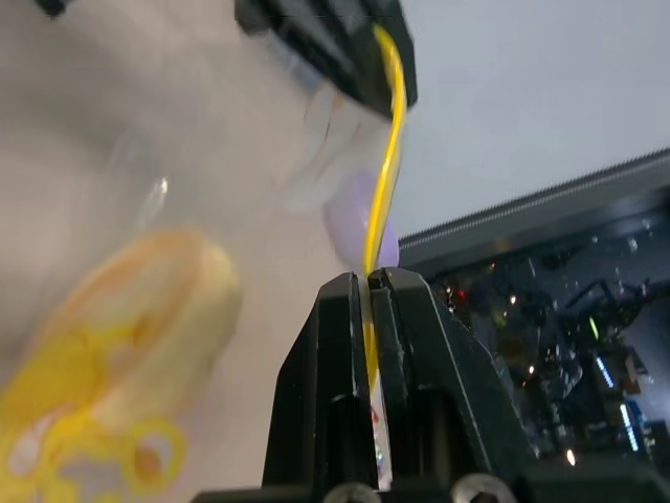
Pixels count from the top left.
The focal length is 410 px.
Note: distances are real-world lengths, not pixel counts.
Query: How far apart, point to point, are the spot at pixel <329, 243> and the spot at pixel <398, 280>?
Result: ~37.5 centimetres
Query: How far apart, point to point, are the spot at pixel <277, 421> and the spot at pixel <21, 425>?
Result: ~12.8 centimetres
Query: How far apart, point to point, are the spot at pixel <320, 328> and the spot at pixel <42, 261>?
Result: ~15.9 centimetres
Query: Looking at this photo, what's the depth of the spot at pixel <398, 280>?
Result: ~8.5 centimetres
Query: Tell which is farther away: the spot at pixel <329, 243> or the spot at pixel <277, 421>.
Result: the spot at pixel <329, 243>
Query: which is nearer, the spot at pixel <21, 425> or the spot at pixel <320, 328>
Result: the spot at pixel <320, 328>
